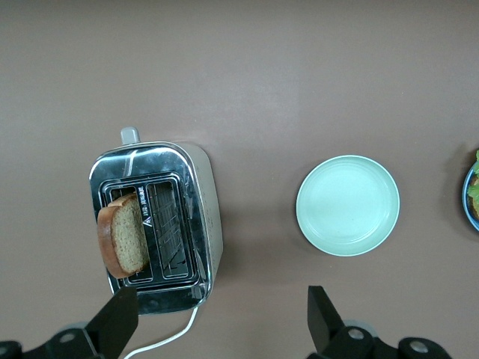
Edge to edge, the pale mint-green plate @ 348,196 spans 19.8 centimeters.
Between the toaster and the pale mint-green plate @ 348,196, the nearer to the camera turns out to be the toaster.
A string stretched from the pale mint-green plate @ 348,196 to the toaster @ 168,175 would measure 35.6 centimeters.
